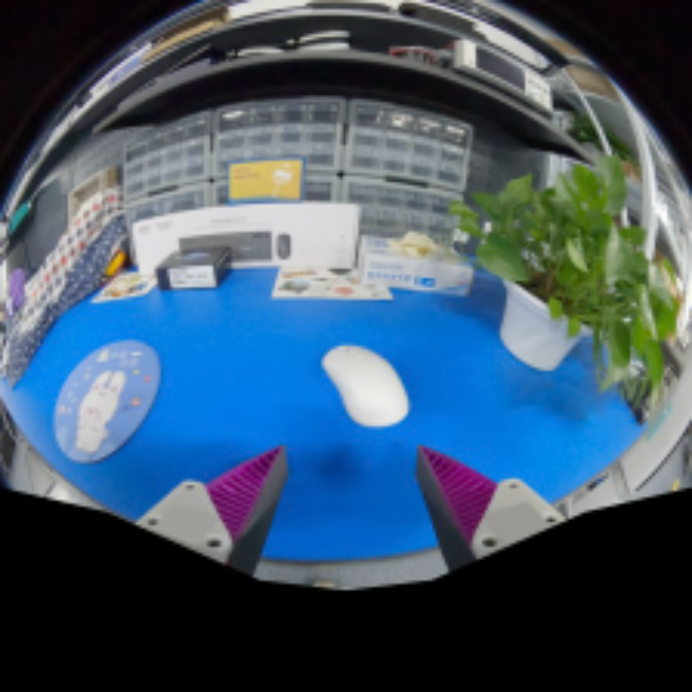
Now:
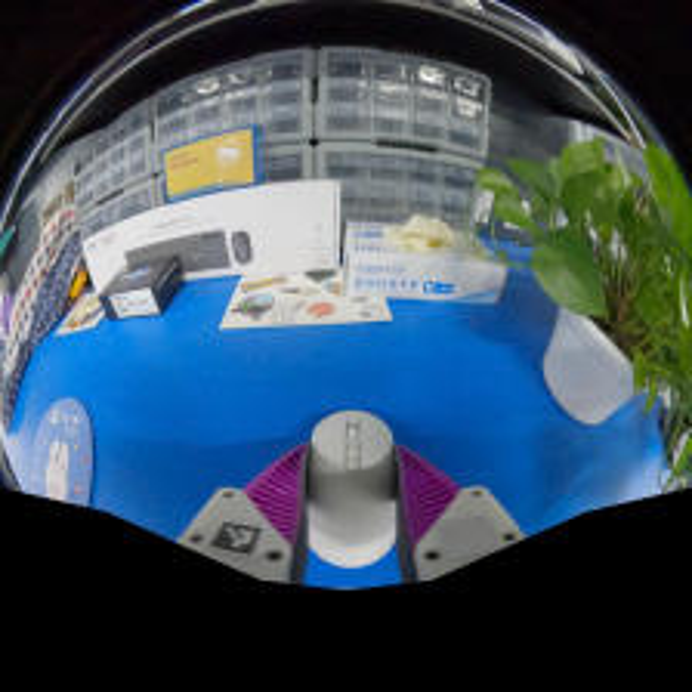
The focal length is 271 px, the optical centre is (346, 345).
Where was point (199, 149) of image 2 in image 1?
[260, 168]
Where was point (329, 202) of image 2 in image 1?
[350, 220]
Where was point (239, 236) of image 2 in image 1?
[282, 237]
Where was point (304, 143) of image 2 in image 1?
[333, 174]
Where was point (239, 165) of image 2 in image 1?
[289, 185]
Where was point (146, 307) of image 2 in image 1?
[204, 281]
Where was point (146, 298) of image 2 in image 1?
[207, 273]
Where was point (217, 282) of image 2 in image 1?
[259, 272]
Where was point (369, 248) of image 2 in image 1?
[377, 252]
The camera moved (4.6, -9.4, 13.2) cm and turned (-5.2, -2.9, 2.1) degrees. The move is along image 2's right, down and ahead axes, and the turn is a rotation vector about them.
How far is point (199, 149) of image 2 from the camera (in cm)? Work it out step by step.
In image 1: (260, 168)
Lens distortion: too large to triangulate
Depth by eye: about 24.8 cm
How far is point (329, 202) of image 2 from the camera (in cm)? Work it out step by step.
In image 1: (350, 220)
Lens distortion: too large to triangulate
Depth by eye: about 32.6 cm
